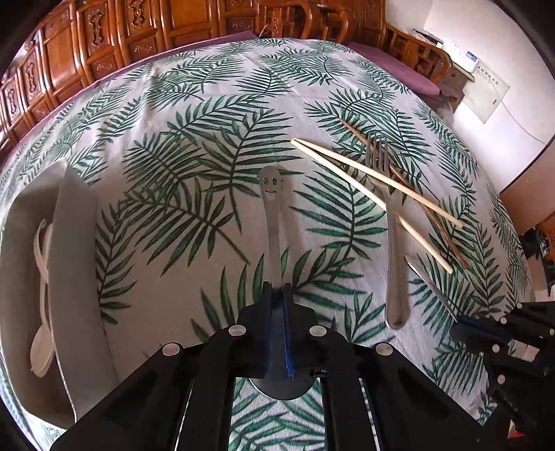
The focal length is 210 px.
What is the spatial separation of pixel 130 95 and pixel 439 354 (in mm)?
511

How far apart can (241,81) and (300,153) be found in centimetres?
16.8

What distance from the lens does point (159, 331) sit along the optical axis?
11.4 cm

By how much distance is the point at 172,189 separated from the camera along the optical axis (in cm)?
15.8

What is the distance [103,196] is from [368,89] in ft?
1.295

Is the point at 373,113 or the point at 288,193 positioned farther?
the point at 373,113

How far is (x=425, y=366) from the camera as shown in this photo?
113mm

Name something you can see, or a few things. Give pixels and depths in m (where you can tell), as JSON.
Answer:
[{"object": "palm-leaf tablecloth", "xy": [208, 138], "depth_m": 0.183}, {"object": "white tray", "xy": [69, 243]}, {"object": "smiley-face metal spoon", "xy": [272, 207], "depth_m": 0.157}, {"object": "metal fork", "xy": [391, 226], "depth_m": 0.159}]

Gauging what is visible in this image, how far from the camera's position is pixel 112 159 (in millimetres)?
170

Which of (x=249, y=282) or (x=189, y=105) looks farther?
(x=189, y=105)

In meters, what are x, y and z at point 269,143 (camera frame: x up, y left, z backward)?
(0.087, 0.007, -0.186)

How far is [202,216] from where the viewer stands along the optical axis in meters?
0.150

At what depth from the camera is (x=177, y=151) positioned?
17.6cm

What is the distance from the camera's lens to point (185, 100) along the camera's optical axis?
21.3 centimetres

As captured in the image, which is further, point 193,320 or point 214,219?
point 214,219

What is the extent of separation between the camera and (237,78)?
0.244 m

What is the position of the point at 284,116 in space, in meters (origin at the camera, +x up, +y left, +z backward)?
(0.130, -0.008, -0.206)

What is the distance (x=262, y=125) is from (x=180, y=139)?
0.274 ft
